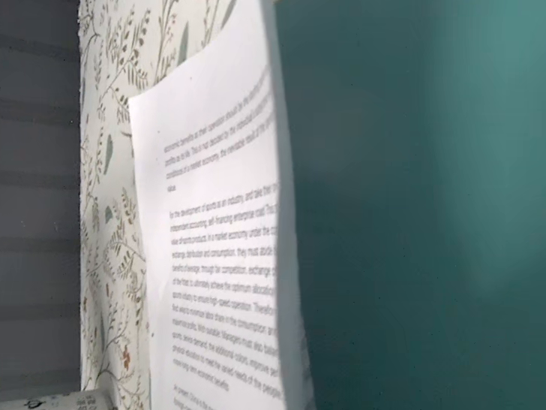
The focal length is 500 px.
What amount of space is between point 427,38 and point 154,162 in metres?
0.151

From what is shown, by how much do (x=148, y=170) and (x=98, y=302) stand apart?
0.579ft

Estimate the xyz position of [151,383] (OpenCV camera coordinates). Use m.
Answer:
(-0.062, 0.086, 0.261)

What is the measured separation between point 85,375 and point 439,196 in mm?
393

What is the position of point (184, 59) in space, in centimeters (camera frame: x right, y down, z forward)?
(-3.8, -5.9, 23.2)

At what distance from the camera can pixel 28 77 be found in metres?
0.496

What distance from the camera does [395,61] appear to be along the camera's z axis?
0.108 meters

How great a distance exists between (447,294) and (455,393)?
0.056 ft

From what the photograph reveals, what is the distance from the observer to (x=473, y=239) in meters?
0.087

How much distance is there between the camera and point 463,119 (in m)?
0.091

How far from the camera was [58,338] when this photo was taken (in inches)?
18.69

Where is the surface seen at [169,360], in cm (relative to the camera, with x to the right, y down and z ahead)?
(-4.3, 6.2, 21.5)

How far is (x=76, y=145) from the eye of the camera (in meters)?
0.506

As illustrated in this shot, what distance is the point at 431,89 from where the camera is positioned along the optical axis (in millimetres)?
98

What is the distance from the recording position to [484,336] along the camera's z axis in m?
0.084

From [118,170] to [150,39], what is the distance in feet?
0.293

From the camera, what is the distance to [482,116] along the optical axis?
0.087 metres

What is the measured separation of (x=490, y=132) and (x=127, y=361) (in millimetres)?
268
